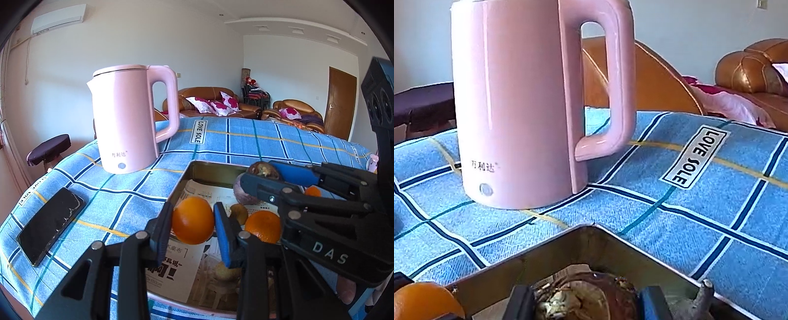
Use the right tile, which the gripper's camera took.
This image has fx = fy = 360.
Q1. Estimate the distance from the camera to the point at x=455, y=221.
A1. 32.6 centimeters

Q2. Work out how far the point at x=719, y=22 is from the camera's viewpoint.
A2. 231.4 centimeters

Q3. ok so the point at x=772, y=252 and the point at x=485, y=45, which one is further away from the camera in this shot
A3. the point at x=485, y=45

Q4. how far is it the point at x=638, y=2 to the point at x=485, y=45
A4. 212.0 centimeters

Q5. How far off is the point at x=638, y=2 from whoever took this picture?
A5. 217.1 centimeters

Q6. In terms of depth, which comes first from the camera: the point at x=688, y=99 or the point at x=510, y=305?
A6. the point at x=510, y=305

